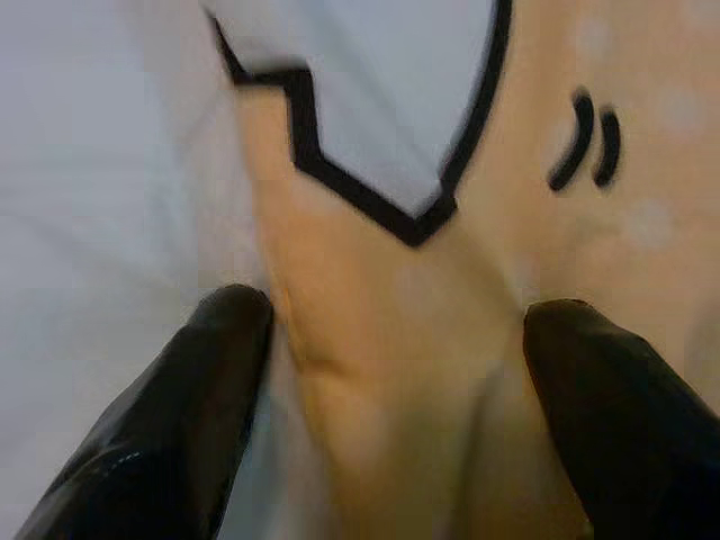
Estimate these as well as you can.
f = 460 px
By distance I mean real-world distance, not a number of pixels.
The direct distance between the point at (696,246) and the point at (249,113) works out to 4 inches.
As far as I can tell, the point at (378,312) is 4 inches from the camera.
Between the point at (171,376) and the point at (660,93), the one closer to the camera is the point at (171,376).
